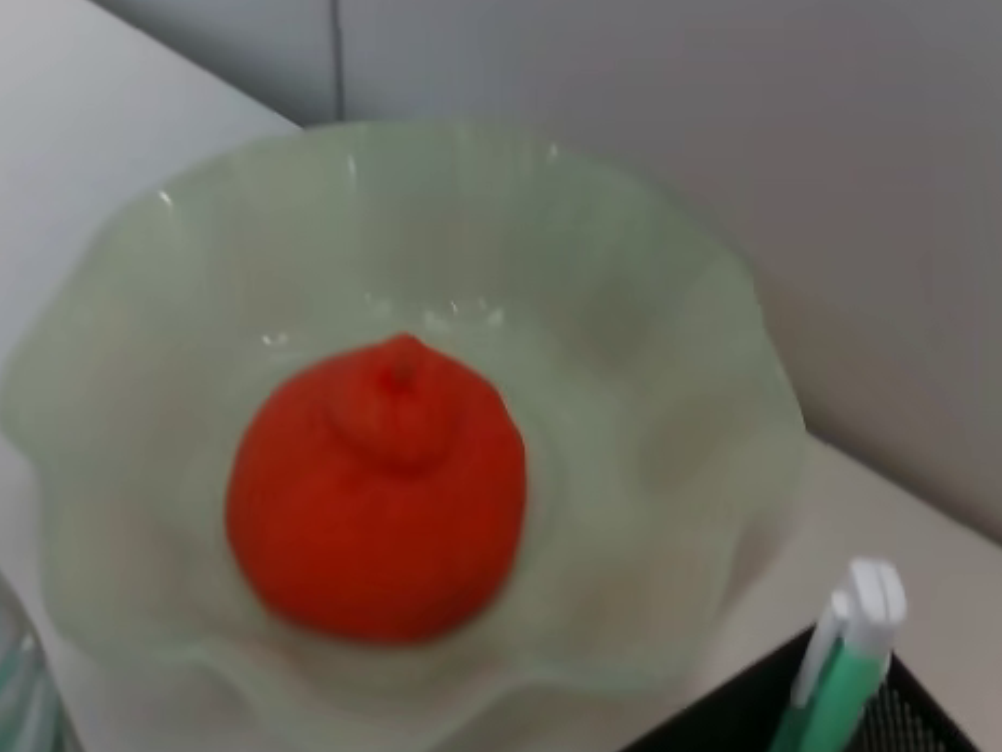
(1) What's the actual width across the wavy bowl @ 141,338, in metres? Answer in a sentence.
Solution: For the wavy bowl @ 141,338, the width is 0.20 metres.
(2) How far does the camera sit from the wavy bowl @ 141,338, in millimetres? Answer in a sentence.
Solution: The wavy bowl @ 141,338 is at a depth of 387 millimetres.
